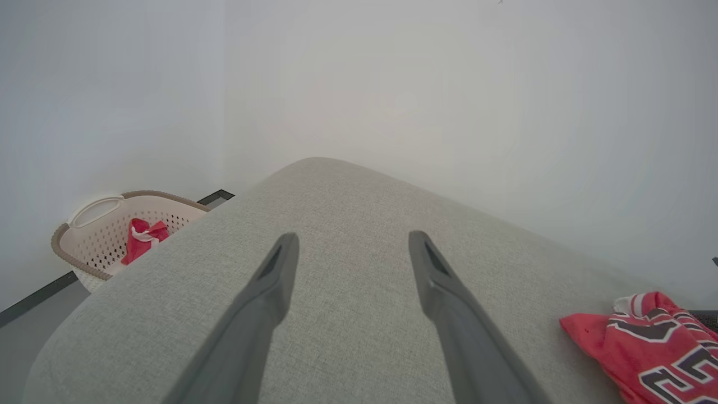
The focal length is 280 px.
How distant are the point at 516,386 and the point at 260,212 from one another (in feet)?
1.061

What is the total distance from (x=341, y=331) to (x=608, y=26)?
0.609m

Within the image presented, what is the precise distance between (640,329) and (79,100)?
2.527 ft

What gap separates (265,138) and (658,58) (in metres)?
0.807

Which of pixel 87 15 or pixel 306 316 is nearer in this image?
pixel 306 316

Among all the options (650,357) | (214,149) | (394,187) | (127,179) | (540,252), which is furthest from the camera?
(214,149)

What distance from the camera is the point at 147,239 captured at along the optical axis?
59.3cm

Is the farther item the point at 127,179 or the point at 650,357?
the point at 127,179

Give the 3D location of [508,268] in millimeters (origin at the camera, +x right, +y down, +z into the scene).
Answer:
(180, 89, 324)

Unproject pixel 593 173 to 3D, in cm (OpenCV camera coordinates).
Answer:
(46.5, -4.1, 52.4)

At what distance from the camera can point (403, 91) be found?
0.568 meters

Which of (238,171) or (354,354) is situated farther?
(238,171)

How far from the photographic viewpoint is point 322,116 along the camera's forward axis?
0.649 m

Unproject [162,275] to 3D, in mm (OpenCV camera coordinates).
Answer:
(-175, 73, 242)

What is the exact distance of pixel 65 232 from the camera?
1.464 ft

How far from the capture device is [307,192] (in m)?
0.391

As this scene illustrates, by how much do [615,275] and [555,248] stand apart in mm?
81

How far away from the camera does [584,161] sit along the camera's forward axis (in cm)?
52.1

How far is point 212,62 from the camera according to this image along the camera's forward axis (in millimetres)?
637

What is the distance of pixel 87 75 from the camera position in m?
0.421

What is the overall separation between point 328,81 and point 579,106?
0.493 meters

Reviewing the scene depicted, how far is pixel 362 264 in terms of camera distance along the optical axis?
0.924 feet

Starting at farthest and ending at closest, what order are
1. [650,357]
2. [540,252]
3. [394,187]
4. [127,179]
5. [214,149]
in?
1. [214,149]
2. [127,179]
3. [394,187]
4. [540,252]
5. [650,357]
